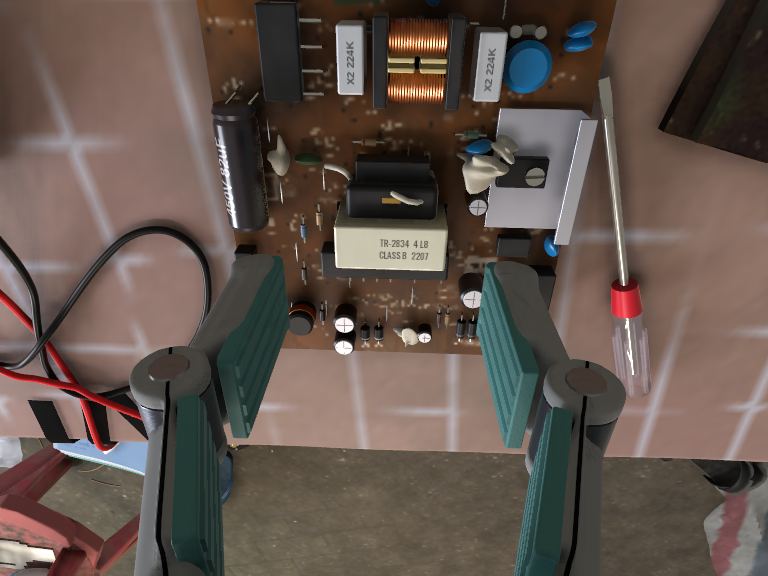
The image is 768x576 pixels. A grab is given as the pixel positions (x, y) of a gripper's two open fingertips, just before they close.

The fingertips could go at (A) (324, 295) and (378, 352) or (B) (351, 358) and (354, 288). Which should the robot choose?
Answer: B

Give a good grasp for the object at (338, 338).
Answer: [[349, 358], [356, 288]]

